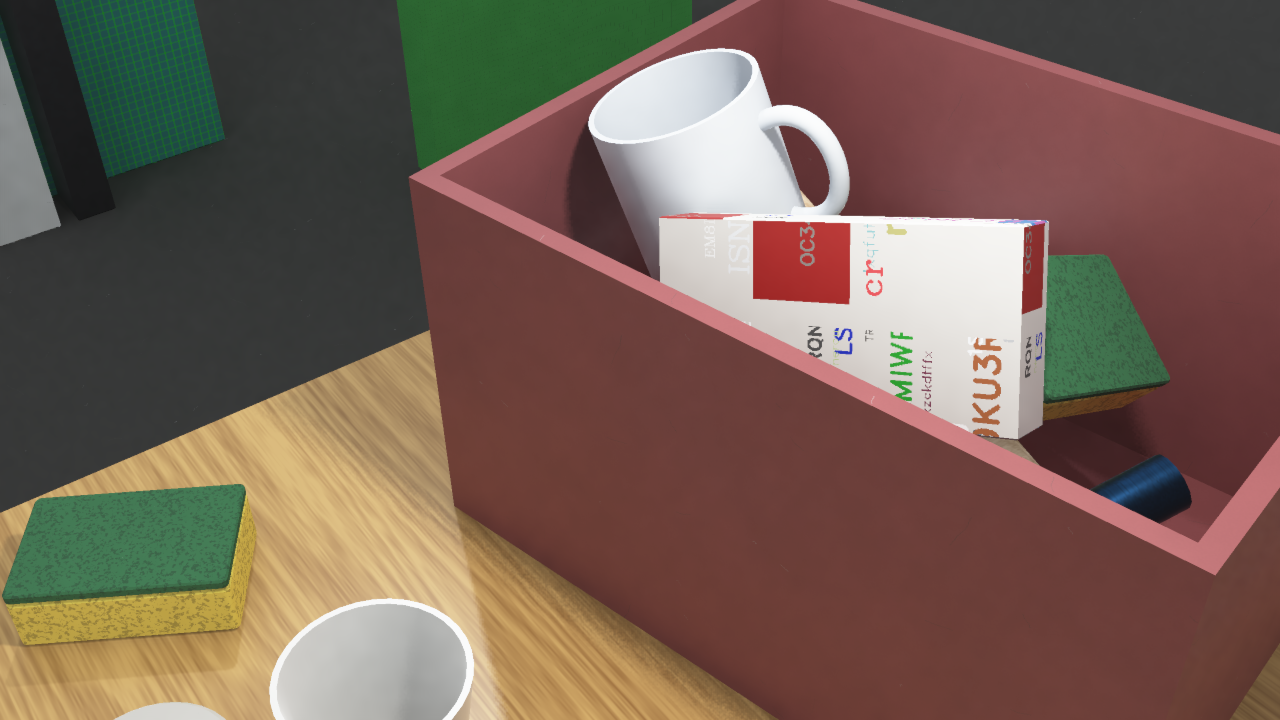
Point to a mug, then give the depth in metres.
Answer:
(708,151), 0.682 metres

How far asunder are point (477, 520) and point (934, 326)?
0.31 meters

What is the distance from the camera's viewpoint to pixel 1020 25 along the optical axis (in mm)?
3121

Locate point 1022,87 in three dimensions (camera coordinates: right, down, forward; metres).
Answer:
(0.208, -0.148, 0.765)

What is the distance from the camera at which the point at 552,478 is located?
0.72 metres

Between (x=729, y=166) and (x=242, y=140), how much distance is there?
2275mm

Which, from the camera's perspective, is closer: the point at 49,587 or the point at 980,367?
the point at 980,367

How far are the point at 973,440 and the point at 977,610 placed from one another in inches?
3.04

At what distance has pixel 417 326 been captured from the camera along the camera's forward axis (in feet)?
7.53

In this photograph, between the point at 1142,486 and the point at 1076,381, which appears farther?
the point at 1076,381

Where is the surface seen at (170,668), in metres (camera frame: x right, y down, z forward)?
(-0.241, 0.158, 0.724)

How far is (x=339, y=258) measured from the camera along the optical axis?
2.45m

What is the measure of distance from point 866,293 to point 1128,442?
0.30 m

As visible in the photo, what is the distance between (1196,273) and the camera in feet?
2.46

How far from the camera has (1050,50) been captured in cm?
302.4

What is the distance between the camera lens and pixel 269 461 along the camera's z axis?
84.6 cm

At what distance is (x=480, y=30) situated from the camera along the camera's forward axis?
2.51m

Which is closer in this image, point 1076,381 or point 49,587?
point 1076,381
